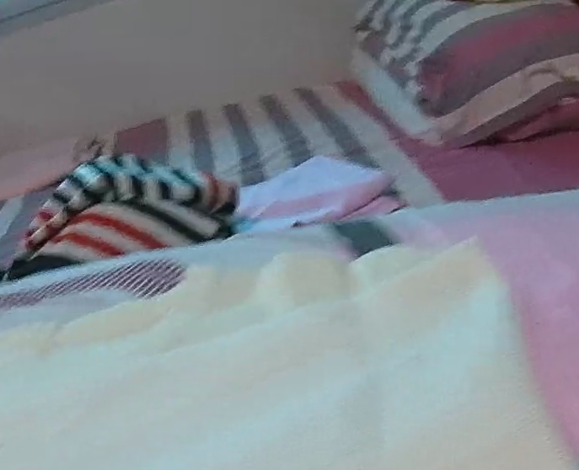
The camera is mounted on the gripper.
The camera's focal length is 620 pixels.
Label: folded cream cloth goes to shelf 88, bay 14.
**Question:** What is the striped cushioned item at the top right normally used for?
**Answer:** It is normally used for resting your head on when lying down.

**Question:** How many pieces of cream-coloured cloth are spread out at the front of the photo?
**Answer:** Just one

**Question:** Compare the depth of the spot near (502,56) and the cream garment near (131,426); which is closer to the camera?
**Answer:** It looks like the cream garment is nearer.

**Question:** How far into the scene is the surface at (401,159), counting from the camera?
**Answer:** 46.1 inches, roughly.

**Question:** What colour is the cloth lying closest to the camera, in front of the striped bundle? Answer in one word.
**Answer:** Cream

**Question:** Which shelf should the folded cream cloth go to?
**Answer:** The folded cream cloth should go to shelf 88.

